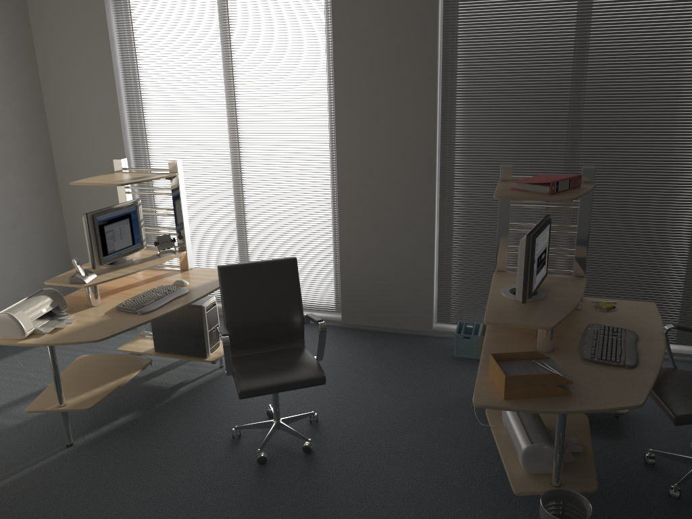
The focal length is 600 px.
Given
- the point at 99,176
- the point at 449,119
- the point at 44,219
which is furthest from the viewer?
the point at 44,219

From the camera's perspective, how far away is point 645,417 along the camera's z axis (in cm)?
378

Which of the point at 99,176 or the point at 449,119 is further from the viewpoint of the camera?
the point at 449,119

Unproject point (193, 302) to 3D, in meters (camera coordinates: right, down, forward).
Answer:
(-1.00, 0.28, 3.93)

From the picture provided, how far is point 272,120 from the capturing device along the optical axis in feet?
16.3

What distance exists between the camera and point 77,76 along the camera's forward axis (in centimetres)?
531

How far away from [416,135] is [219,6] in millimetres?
1911

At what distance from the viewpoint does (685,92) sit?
4.05m

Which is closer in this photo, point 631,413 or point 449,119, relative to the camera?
point 631,413

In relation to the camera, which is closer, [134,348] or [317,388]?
[317,388]

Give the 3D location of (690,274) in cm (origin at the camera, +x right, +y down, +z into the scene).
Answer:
(252, 11, 438)

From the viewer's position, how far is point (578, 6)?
161 inches

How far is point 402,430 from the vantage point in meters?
3.72

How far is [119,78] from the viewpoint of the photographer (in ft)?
17.3

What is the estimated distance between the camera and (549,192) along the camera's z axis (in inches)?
128

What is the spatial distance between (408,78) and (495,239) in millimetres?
1410

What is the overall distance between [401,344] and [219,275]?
1.88 meters

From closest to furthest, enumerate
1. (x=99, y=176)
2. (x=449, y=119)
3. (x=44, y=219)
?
(x=99, y=176) → (x=449, y=119) → (x=44, y=219)

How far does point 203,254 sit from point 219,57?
1.74 metres

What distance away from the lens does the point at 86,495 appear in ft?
10.6

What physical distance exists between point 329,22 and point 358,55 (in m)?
0.40

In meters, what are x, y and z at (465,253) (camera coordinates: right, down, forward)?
(0.97, -0.05, 4.83)

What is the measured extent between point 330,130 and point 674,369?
2.98m
